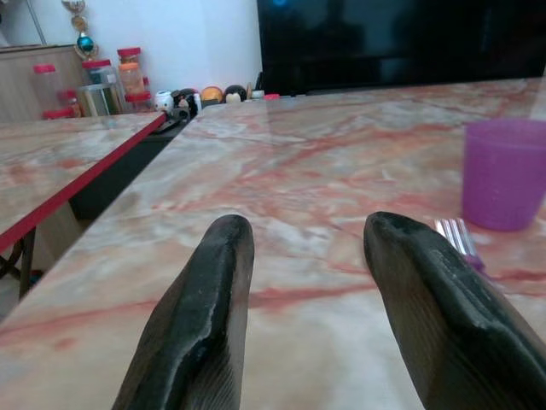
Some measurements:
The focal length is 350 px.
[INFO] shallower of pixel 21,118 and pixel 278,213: pixel 278,213
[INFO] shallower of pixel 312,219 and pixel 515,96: pixel 312,219
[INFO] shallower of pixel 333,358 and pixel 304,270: pixel 333,358
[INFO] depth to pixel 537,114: 0.59 m
